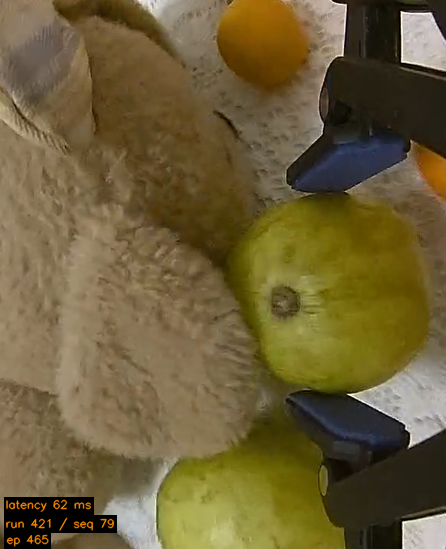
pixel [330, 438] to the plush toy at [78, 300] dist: 2.7 inches
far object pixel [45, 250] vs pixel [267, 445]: pixel [267, 445]
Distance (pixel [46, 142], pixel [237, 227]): 2.5 inches
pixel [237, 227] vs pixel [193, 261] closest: pixel [193, 261]
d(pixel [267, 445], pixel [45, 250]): 3.5 inches
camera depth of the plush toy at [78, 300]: 5.3 inches
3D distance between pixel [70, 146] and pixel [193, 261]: 1.6 inches
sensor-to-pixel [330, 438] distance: 4.0 inches
